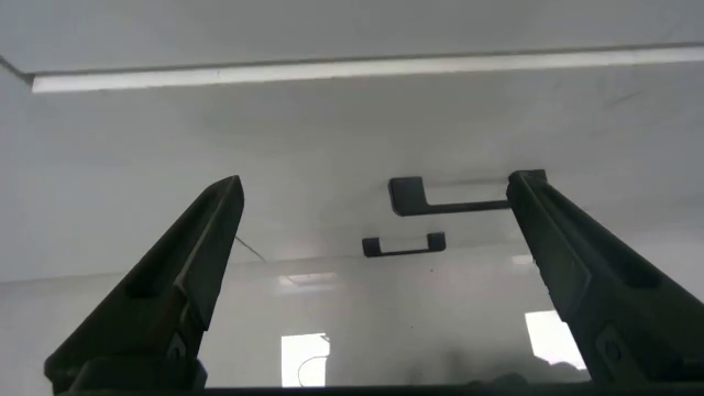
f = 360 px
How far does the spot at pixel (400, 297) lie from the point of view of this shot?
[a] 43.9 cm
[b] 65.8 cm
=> b
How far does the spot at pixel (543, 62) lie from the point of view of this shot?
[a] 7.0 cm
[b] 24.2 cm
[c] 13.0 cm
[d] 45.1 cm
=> c
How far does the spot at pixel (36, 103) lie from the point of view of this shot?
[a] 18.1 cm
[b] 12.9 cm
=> b
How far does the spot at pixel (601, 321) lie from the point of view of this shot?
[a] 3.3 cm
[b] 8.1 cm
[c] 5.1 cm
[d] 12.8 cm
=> b
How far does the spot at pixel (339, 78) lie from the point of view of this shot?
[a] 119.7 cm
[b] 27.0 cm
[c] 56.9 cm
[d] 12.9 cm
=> d
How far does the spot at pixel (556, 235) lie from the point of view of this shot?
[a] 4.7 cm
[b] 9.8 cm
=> b
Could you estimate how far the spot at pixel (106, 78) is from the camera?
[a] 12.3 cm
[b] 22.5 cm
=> a
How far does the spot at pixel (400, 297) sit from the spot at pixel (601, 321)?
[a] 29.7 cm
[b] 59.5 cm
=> b
